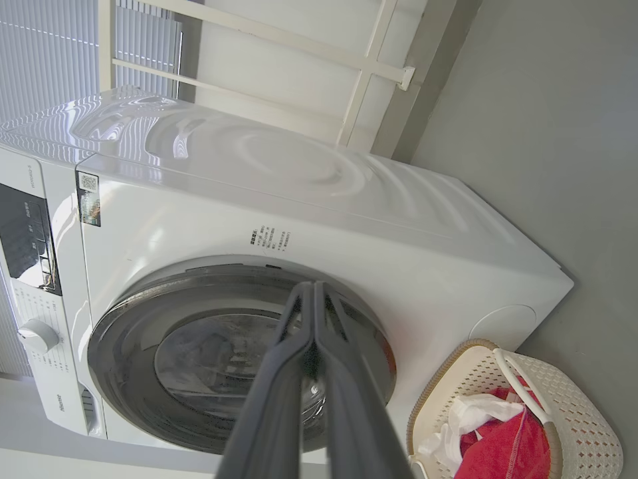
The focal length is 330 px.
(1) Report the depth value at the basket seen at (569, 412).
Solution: 41.2 cm
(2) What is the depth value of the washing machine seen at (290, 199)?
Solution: 46.8 cm
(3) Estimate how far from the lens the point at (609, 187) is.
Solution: 54.7 cm
